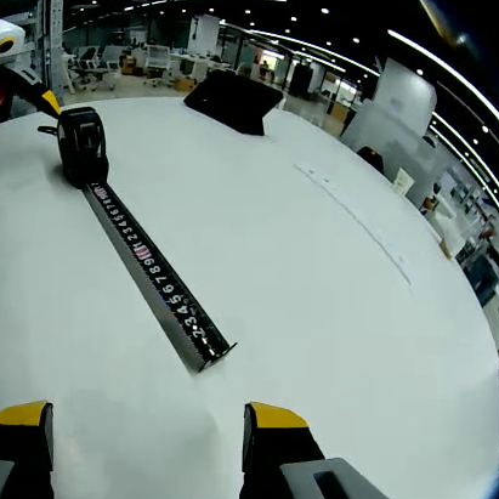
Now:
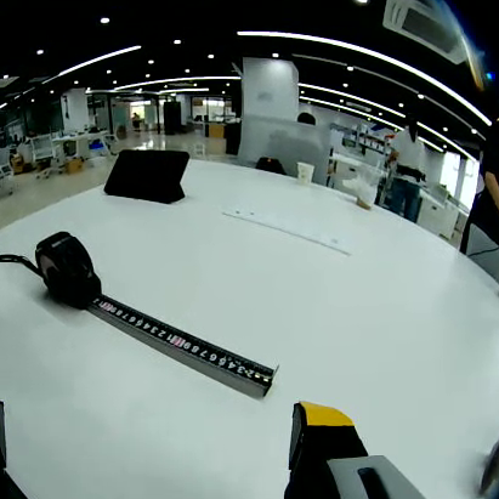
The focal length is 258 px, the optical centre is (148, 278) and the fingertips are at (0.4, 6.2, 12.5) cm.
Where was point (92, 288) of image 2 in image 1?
[98, 170]
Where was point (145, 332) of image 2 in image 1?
[116, 228]
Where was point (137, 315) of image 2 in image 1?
[122, 210]
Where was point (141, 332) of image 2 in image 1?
[113, 227]
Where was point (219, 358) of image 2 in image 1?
[173, 293]
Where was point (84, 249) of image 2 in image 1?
[101, 128]
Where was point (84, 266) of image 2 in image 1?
[90, 143]
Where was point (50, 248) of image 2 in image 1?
[66, 116]
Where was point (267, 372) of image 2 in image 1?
[219, 343]
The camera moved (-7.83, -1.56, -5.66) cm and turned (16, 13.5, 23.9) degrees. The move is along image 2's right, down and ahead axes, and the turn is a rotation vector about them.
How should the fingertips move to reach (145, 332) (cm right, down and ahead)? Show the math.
In image 1: (116, 228)
Lens distortion: small
Corrected for the turn = (116, 228) rotated by (-16, -13.5, -23.9) degrees = (49, 330)
Disparity in x = 49 - 145 = -96 px
Pixels from centre = 49 - 148 = -99 px
Depth = (focal length · move right - pixels from centre · move ahead) / disparity = (258 · (-7.83) - (-99) · (-5.66)) / (-96) = (-2020.14 - 560.34) / (-96) = -2580.48 / (-96) = 26.9 cm
Right of the camera = (x - centre x) · depth / focal length = (145 - 148) · 26.9 / 258 = -0.3 cm
Down from the camera = (y - centre y) · depth / focal length = (332 - 278) · 26.9 / 258 = 5.6 cm
From the fingertips = (right, down, depth) - fingertips = (-0.3, 5.6, 26.9) - (0.4, 6.2, 12.5) = (-0.7, -0.6, 14.4) cm
Would the fingertips close on that exact spot? no
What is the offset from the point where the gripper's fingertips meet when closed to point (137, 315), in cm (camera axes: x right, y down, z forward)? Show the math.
In image 1: (122, 210)
Lens distortion: small
Corrected for the turn = (122, 210) rotated by (-16, -13.5, -23.9) degrees = (49, 310)
Disparity in x = 49 - 137 = -88 px
Pixels from centre = 49 - 148 = -99 px
Depth = (focal length · move right - pixels from centre · move ahead) / disparity = (258 · (-7.83) - (-99) · (-5.66)) / (-88) = (-2020.14 - 560.34) / (-88) = -2580.48 / (-88) = 29.3 cm
Right of the camera = (x - centre x) · depth / focal length = (137 - 148) · 29.3 / 258 = -1.2 cm
Down from the camera = (y - centre y) · depth / focal length = (315 - 278) · 29.3 / 258 = 4.2 cm
From the fingertips = (right, down, depth) - fingertips = (-1.2, 4.2, 29.3) - (0.4, 6.2, 12.5) = (-1.6, -2.0, 16.8) cm
Would the fingertips close on that exact spot? no
